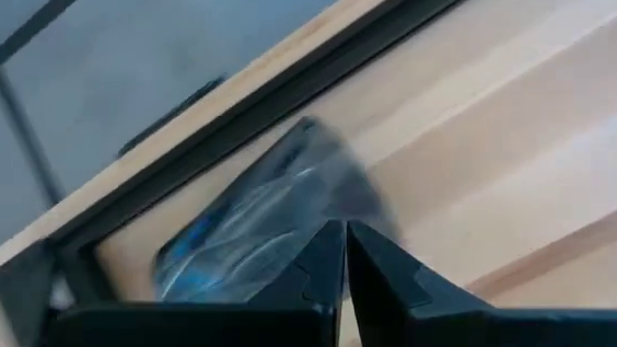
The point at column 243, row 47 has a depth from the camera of 107 cm.
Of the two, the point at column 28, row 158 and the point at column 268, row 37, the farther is the point at column 28, row 158.
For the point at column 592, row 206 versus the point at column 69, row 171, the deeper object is the point at column 69, row 171.
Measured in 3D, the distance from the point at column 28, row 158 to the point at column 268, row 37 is 104 cm.
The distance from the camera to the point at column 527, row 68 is 18 cm.
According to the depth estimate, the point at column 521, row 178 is 18 cm from the camera.
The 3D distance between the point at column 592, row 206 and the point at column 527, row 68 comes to 8 cm.
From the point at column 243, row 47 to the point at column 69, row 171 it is 80 cm.
